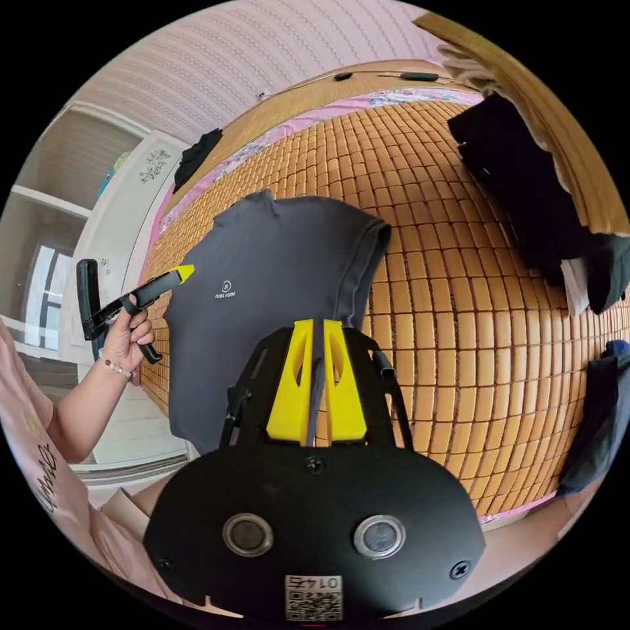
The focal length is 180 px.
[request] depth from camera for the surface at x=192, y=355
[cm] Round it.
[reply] 36 centimeters.
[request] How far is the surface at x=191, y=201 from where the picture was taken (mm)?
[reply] 631 millimeters.
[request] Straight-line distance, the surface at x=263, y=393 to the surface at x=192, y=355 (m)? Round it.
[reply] 0.39 meters.
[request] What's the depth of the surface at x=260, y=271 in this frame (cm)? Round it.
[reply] 31 centimeters.
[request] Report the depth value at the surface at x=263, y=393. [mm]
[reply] 71 millimeters.
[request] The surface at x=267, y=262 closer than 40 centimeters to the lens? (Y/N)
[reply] Y.
